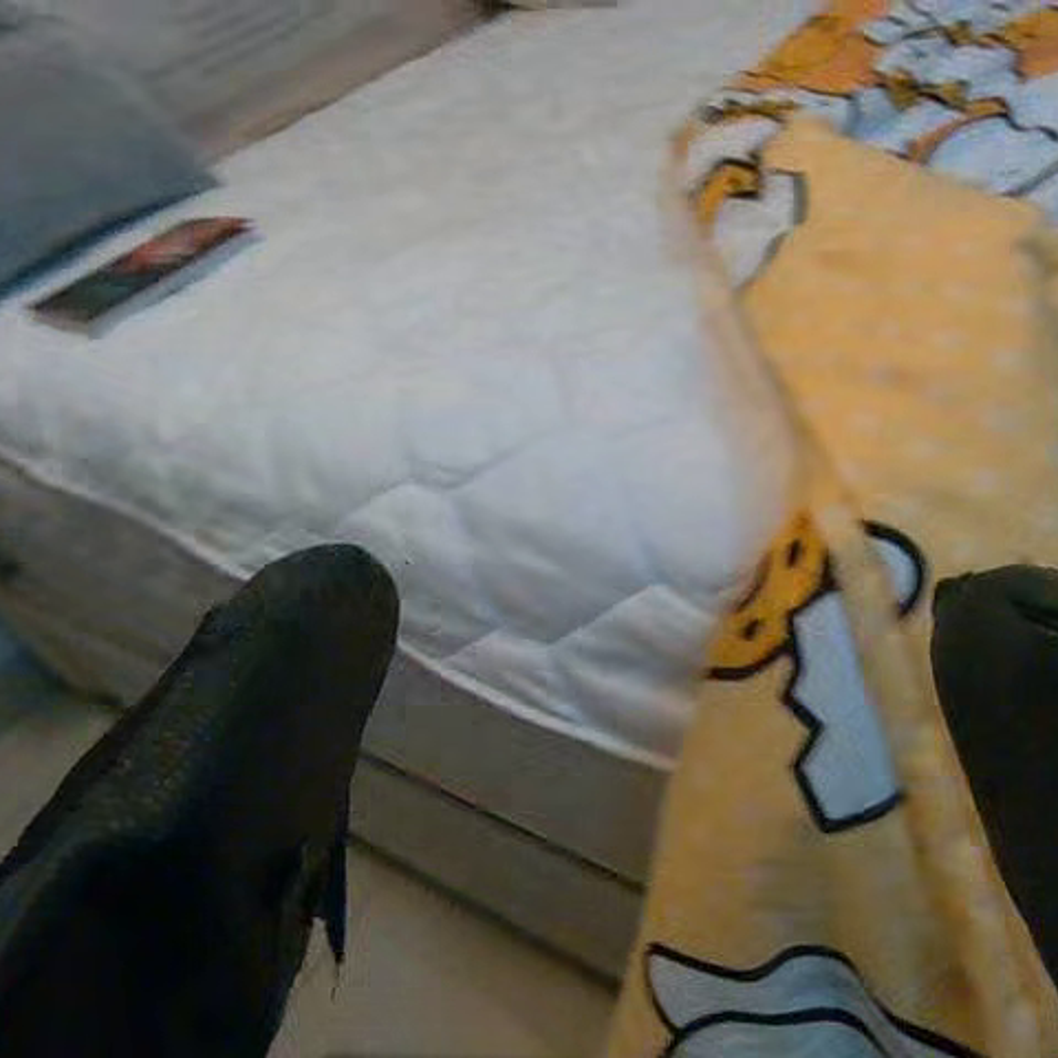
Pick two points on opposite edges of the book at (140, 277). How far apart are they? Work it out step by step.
Physical span ≈ 21.4 cm
Edge pixels: (54, 325), (245, 219)
Span in pixels = √((245 − 54)² + (325 − 219)²) = 218 px
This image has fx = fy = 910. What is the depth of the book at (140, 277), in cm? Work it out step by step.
Depth = focal length × physical span ÷ span in pixels = 910 × 21.4 ÷ 218 = 89.3 cm
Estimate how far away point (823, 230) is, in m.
0.470
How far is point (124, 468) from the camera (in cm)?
72.4
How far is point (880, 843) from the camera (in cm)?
34.1
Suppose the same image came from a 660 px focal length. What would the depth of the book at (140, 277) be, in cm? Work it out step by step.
Depth = focal length × physical span ÷ span in pixels = 660 × 21.4 ÷ 218 = 64.8 cm
